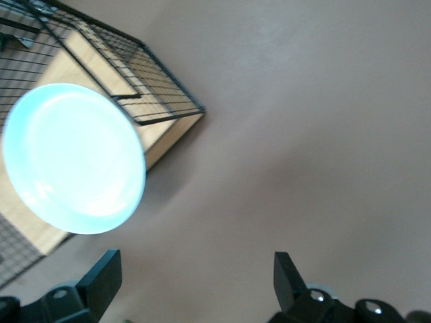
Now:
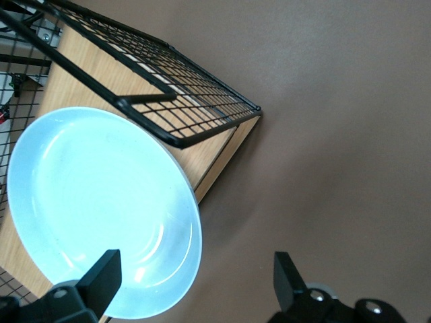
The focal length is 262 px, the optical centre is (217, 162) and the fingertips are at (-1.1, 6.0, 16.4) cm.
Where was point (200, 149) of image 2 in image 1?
[152, 128]
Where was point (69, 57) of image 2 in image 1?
[74, 49]
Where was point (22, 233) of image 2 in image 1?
[8, 163]
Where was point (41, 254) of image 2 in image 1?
[20, 181]
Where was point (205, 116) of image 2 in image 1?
[159, 110]
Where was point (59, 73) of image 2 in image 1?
[63, 57]
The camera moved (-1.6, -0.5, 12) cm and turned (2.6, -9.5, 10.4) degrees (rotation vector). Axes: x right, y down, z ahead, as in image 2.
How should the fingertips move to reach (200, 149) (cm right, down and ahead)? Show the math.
In image 1: (152, 128)
Lens distortion: small
With the camera's turn undone = (152, 128) rotated by (-2.6, 9.5, -10.4) degrees = (193, 149)
Parallax in x = 193 - 200 = -7 px, too small to triangulate
Depth by eye ~ 19.5 cm
Right of the camera = (x - centre x) * depth / focal length = (200 - 217) * 19.5 / 262 = -1.3 cm
Down from the camera = (y - centre y) * depth / focal length = (149 - 162) * 19.5 / 262 = -1.0 cm
From the fingertips = (right, down, depth) - fingertips = (-1.3, -1.0, 19.5) - (-1.1, 6.0, 16.4) = (-0.2, -7.0, 3.1) cm
Is that point where the fingertips would close? no
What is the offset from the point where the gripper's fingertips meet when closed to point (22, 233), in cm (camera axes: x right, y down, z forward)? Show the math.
In image 1: (8, 163)
Lens distortion: small
With the camera's turn undone = (8, 163) rotated by (-2.6, 9.5, -10.4) degrees = (75, 204)
Parallax in x = 75 - 22 = 53 px
Pixels from centre = 75 - 217 = -142 px
Depth = (focal length * move right - pixels from centre * move ahead) / parallax = (262 * (-1.6) - (-142) * 12) / 53 = (-419.2 - (-1704)) / 53 = 1284.8 / 53 = 24.2 cm
Right of the camera ~ -18.3 cm
Down from the camera ~ 6.6 cm
From the fingertips = (right, down, depth) - fingertips = (-18.3, 6.6, 24.2) - (-1.1, 6.0, 16.4) = (-17.2, 0.6, 7.8) cm
Is that point where the fingertips would close? no
